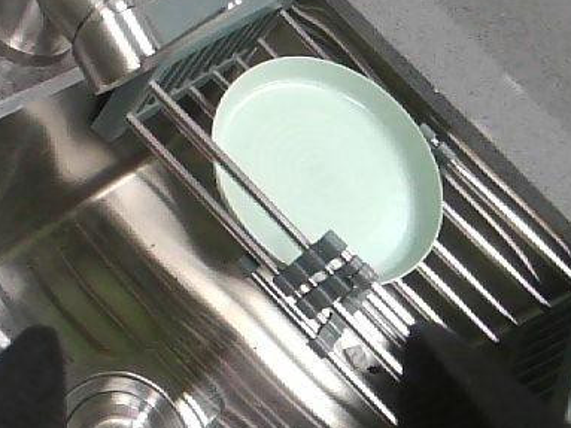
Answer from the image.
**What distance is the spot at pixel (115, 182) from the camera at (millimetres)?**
518

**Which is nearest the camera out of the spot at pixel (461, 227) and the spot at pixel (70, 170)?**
spot at pixel (70, 170)

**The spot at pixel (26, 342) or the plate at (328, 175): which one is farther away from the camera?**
plate at (328, 175)

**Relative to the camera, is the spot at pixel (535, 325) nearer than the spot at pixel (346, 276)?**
No

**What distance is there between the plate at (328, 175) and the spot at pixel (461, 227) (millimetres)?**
123

